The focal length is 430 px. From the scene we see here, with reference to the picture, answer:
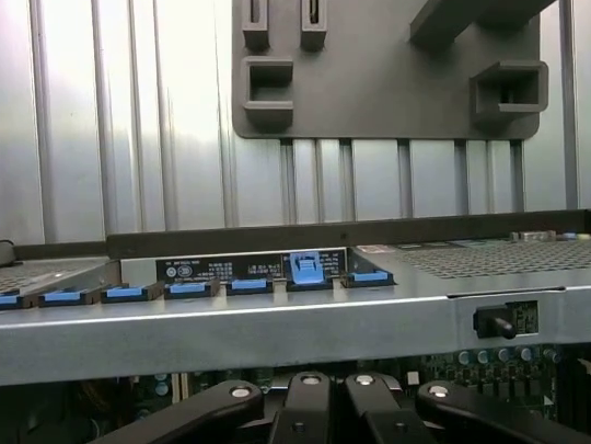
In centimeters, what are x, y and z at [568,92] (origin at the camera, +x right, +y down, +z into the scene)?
(19.1, -9.0, 29.3)

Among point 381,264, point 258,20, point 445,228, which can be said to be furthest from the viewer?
point 445,228

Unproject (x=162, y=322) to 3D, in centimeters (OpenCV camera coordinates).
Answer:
(-3.7, 2.8, 12.1)

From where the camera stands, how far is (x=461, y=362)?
270 mm

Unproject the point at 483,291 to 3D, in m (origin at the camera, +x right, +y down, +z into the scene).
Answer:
(0.056, 0.020, 0.126)

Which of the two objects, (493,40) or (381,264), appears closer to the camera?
(381,264)

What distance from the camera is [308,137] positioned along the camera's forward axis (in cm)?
28.6

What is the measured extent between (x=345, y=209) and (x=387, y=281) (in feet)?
0.49

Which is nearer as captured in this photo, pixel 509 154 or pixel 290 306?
pixel 290 306

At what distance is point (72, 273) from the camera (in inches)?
8.49

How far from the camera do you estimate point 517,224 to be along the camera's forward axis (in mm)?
276

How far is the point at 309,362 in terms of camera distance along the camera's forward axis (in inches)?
4.83

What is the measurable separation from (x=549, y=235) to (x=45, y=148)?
32.8 cm

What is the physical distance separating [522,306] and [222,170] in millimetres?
206

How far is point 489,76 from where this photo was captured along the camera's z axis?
25.8 cm

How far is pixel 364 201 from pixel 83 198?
0.18m

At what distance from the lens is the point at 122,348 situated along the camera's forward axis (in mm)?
120

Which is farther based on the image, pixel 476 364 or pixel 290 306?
pixel 476 364

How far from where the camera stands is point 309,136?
28.4 cm

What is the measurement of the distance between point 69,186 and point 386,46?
0.747 ft

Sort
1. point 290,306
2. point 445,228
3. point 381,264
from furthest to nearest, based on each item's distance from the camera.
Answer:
point 445,228
point 381,264
point 290,306

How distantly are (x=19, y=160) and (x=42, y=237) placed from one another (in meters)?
0.05

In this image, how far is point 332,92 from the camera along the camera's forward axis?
284 mm
